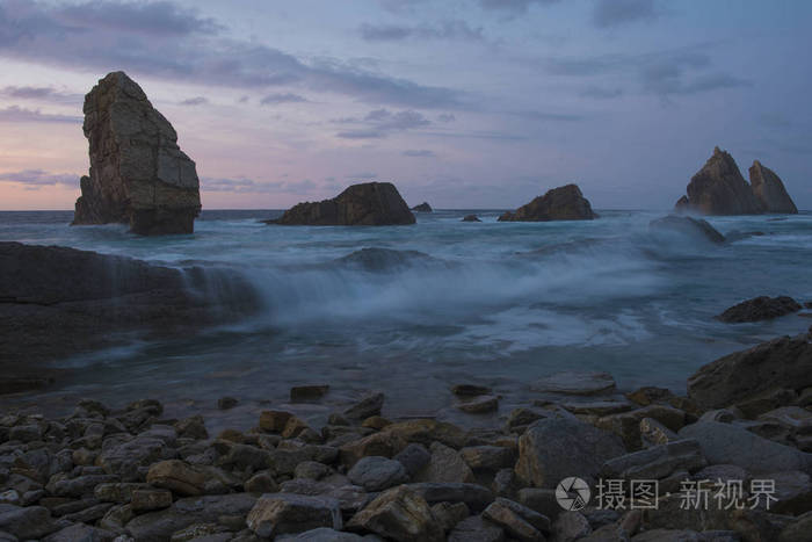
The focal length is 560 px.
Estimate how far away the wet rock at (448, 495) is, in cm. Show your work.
Endpoints: (409, 485), (494, 497)
Actual size ~ 37.1 cm
Size in pixels = sqrt((494 - 409)**2 + (497 - 485)**2) = 86 px
Distance = focal length * actual size / size in pixels = 560 * 37.1 / 86 = 241.6 cm
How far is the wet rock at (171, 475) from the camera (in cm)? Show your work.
Endpoints: (149, 468), (203, 486)
Actual size ~ 26.9 cm
Size in pixels = sqrt((203 - 149)**2 + (486 - 468)**2) = 57 px
Distance = focal length * actual size / size in pixels = 560 * 26.9 / 57 = 264.3 cm
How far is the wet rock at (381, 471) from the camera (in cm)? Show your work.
Endpoints: (346, 476), (406, 472)
Actual size ~ 29.1 cm
Size in pixels = sqrt((406 - 346)**2 + (476 - 472)**2) = 60 px
Distance = focal length * actual size / size in pixels = 560 * 29.1 / 60 = 271.6 cm
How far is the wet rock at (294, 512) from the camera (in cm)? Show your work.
Endpoints: (245, 520), (339, 506)
Actual size ~ 36.3 cm
Size in pixels = sqrt((339 - 245)**2 + (520 - 506)**2) = 95 px
Distance = focal length * actual size / size in pixels = 560 * 36.3 / 95 = 214.0 cm
